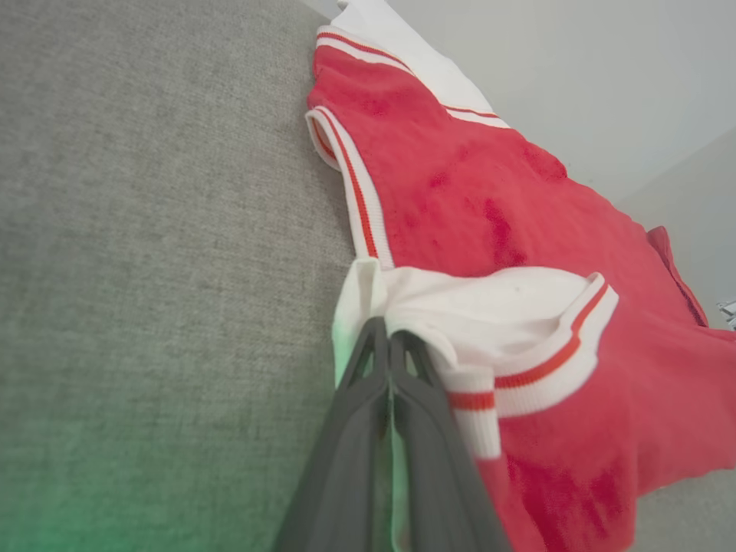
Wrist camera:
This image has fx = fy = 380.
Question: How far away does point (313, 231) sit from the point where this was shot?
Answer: 12.9 centimetres

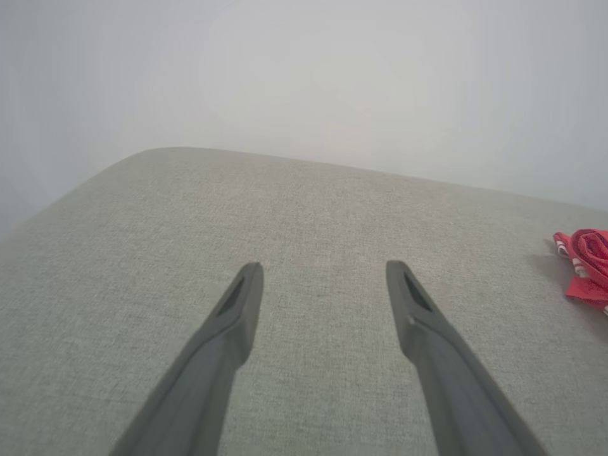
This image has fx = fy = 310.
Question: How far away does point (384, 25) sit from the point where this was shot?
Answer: 54.9 centimetres

